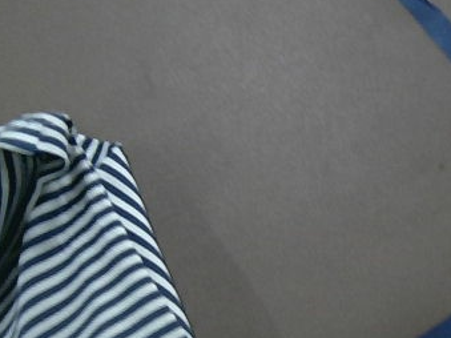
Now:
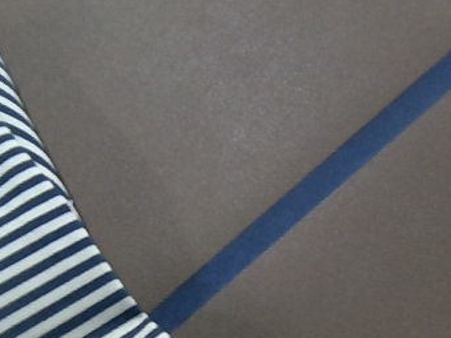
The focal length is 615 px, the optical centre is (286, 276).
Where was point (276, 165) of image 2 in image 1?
[383, 327]
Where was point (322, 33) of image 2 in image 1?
[438, 205]
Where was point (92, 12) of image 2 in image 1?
[223, 145]
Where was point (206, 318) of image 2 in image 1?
out of view
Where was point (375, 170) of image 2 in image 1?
out of view
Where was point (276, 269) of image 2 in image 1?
out of view
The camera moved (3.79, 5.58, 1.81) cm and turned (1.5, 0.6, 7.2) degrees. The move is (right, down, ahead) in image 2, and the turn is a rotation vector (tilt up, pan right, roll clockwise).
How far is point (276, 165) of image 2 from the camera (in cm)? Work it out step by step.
Match in image 1: (383, 327)
Lens distortion: small
Corrected for the turn = (383, 327) rotated by (-1.5, -0.6, -7.2) degrees = (383, 331)
Disparity in y = 331 - 165 = 166 px
Pixels from centre = 331 - 276 = 55 px
Depth = (focal length · move down - pixels from centre · move ahead) / disparity = (615 · 5.58 - 55 · 1.81) / 166 = (3431.7 - 99.55) / 166 = 3332.15 / 166 = 20.1 cm
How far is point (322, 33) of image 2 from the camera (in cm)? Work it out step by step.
Match in image 1: (438, 205)
Lens distortion: small
Corrected for the turn = (438, 205) rotated by (-1.5, -0.6, -7.2) degrees = (422, 203)
Disparity in y = 203 - 33 = 170 px
Pixels from centre = 203 - 276 = -73 px
Depth = (focal length · move down - pixels from centre · move ahead) / disparity = (615 · 5.58 - (-73) · 1.81) / 170 = (3431.7 - (-132.13)) / 170 = 3563.83 / 170 = 21.0 cm
